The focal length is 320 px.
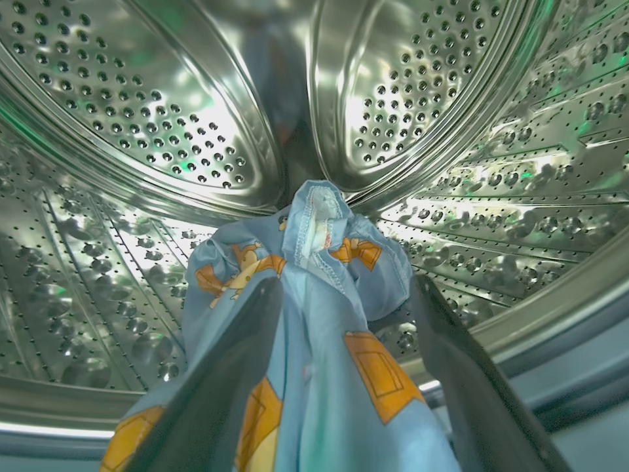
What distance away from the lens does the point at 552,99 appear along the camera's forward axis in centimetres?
23.9

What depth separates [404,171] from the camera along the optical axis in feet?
1.161

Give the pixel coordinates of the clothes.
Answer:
[323,340]

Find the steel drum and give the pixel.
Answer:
[133, 118]

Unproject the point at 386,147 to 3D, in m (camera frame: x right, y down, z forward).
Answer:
(0.078, -0.096, 0.345)

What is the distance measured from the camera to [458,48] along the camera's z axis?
0.283 m

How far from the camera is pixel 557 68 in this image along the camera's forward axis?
235mm

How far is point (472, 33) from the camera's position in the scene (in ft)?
0.904

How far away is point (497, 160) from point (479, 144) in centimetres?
3.2

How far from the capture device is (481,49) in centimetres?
27.8

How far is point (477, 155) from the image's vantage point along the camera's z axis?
11.95 inches

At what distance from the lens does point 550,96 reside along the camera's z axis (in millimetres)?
240

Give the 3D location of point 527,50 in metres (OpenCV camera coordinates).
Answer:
(0.185, -0.163, 0.256)
